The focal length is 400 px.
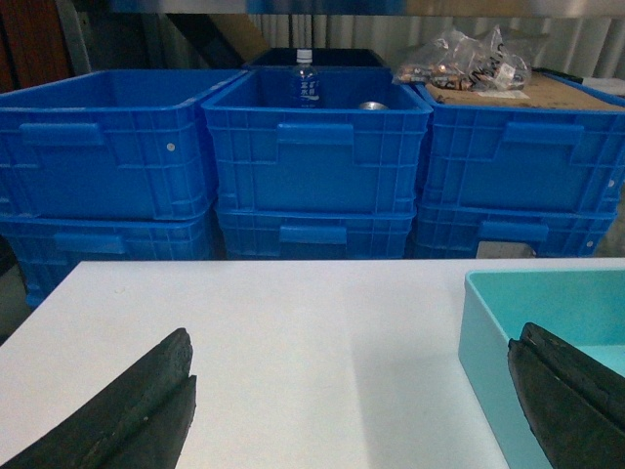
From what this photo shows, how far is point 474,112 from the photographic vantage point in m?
0.560

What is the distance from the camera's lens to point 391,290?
1.731 ft

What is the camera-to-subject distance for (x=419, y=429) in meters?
0.350

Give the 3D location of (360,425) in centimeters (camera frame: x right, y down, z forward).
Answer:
(3.5, 16.1, 35.4)

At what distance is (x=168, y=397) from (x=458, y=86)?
772mm

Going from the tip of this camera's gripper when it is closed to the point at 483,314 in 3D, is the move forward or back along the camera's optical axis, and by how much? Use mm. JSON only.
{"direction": "forward", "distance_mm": 239}

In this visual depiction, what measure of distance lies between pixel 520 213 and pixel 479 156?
0.120 metres

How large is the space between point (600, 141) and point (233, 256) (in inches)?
22.84

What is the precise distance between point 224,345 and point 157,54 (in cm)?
100.9

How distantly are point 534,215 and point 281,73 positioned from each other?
0.588 metres

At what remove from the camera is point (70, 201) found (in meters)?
0.564

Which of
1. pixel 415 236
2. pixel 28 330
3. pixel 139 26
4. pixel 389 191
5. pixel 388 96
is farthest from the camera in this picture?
pixel 139 26

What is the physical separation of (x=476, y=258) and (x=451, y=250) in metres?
0.046

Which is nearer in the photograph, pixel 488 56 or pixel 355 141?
pixel 355 141

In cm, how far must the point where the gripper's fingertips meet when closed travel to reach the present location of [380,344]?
35.7

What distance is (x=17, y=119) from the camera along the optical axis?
499mm

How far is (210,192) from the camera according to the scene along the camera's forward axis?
604mm

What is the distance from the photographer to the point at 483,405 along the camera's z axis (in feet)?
1.188

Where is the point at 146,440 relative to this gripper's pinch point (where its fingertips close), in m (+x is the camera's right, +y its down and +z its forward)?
(-0.043, 0.016, -0.022)

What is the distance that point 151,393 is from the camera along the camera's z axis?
7.9cm

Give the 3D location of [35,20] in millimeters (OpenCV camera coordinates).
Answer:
(-570, -452, 786)

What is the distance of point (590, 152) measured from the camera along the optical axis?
1.894ft

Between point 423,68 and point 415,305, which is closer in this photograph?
point 415,305

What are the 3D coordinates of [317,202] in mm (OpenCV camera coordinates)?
(-6, -65, 600)

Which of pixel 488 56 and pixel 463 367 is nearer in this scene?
pixel 463 367

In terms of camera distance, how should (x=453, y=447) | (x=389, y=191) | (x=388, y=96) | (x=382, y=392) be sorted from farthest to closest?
(x=388, y=96) > (x=389, y=191) > (x=382, y=392) > (x=453, y=447)

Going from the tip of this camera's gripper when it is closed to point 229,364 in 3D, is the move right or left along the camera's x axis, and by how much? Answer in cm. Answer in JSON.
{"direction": "left", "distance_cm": 10.5}
